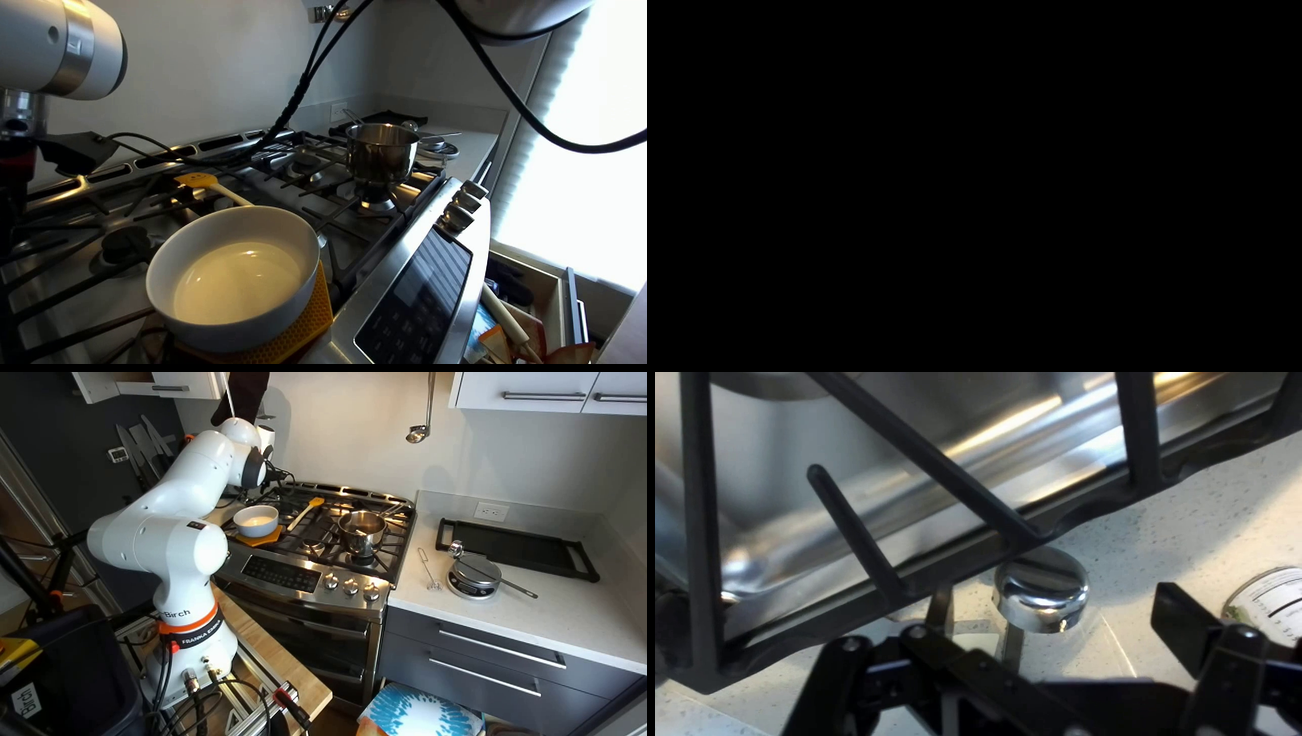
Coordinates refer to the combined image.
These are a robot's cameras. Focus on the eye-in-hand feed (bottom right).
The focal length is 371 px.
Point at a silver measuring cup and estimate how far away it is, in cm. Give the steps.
Pixel: (1041, 589)
Edges: (994, 586), (1088, 594)
Size in the image = √((1088 - 994)² + (594 - 586)²) = 94 px
Physical size ≈ 5.3 cm
Distance = focal length · physical size / size in the image = 371 · 5.3 / 94 = 20.9 cm
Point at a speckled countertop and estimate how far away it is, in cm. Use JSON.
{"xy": [1170, 539], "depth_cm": 25.8}
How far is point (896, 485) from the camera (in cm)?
20.1
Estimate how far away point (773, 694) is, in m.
0.281
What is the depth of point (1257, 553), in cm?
28.5
